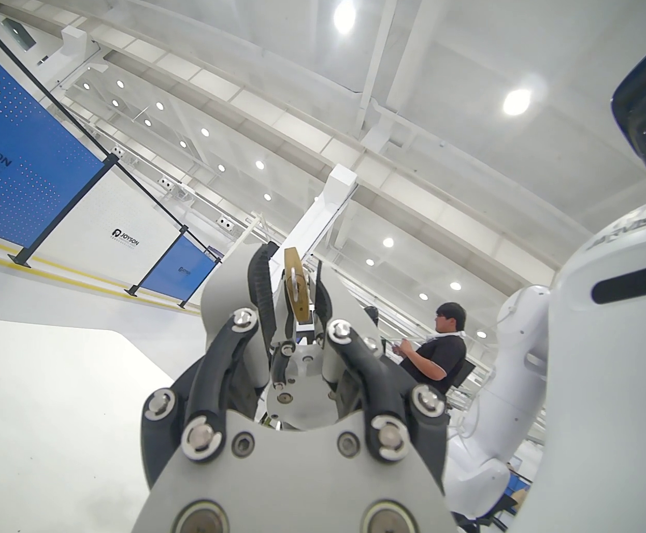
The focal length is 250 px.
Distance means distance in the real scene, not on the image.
Q: how far point (129, 434) from point (125, 441)
Round it.
A: 2 cm
Q: how far point (111, 292) from point (57, 244)
Round it.
A: 81 cm
Q: how far point (117, 515) from point (243, 99)
Round it.
A: 535 cm
Q: depth of point (129, 434)
Round it.
A: 35 cm
Q: Of point (96, 459) and point (125, 441), which one is farther from the camera?
A: Point (125, 441)
Q: Next: point (111, 292) or point (57, 244), which is closer to the camera?
A: Point (57, 244)
Q: Guess how far point (243, 99) is from the lens. Round it.
A: 429 cm
